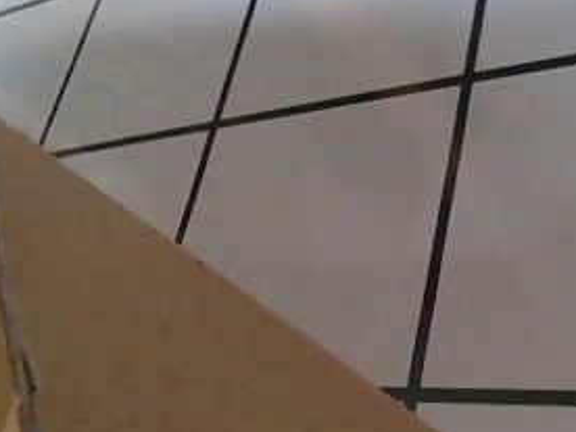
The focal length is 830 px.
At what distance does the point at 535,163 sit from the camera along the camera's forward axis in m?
0.219

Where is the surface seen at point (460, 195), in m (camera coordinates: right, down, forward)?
(0.048, -0.006, 0.228)

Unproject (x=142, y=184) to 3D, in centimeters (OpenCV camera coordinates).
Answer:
(-5.2, -1.1, 31.5)

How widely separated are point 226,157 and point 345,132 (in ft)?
0.159

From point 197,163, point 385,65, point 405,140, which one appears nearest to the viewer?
point 405,140

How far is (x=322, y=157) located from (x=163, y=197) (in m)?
0.067

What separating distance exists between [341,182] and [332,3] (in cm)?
8.1

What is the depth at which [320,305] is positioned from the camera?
0.236 meters

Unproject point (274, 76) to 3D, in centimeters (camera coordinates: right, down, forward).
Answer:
(-0.4, -4.9, 30.2)

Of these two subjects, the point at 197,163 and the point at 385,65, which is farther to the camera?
the point at 197,163

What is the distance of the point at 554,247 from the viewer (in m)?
0.203

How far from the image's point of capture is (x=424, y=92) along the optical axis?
0.256 m

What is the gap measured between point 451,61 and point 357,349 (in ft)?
0.316

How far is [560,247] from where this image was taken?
7.95 inches

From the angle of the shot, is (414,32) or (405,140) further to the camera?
(414,32)

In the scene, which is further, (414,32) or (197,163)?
(197,163)

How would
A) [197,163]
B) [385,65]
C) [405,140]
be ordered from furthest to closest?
[197,163] → [385,65] → [405,140]

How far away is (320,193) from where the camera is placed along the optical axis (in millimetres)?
260

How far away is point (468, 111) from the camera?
0.242 m

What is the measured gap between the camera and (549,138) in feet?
0.724

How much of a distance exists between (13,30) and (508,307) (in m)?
0.326

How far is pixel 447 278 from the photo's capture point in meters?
0.216
